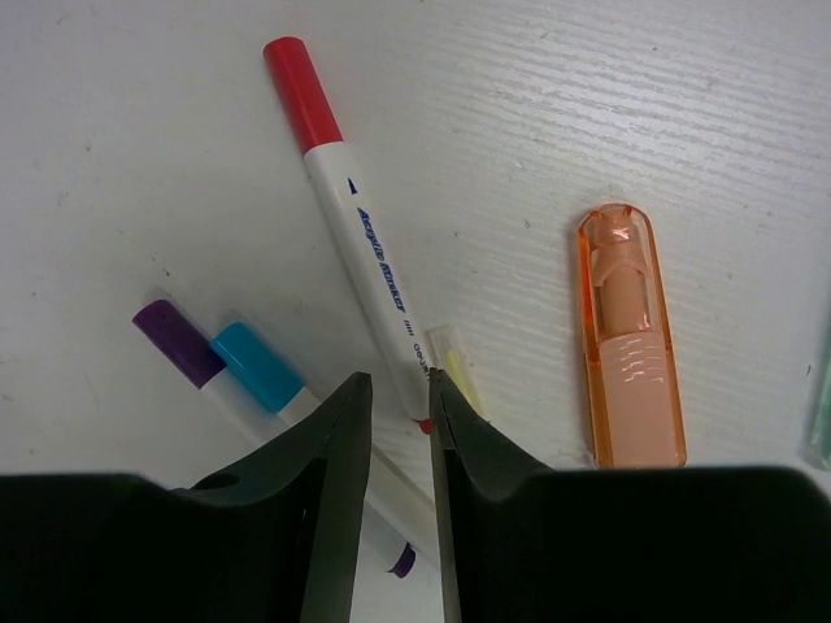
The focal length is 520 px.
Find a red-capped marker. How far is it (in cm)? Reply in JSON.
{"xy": [349, 221], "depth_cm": 15.4}
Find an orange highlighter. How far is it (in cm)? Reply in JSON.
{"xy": [631, 338], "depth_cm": 14.7}
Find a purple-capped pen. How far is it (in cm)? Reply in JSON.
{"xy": [177, 340], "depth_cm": 16.1}
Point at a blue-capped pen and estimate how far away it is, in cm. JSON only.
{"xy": [255, 367], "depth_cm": 16.2}
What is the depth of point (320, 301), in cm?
16.2
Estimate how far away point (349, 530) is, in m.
0.113
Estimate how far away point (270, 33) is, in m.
0.145
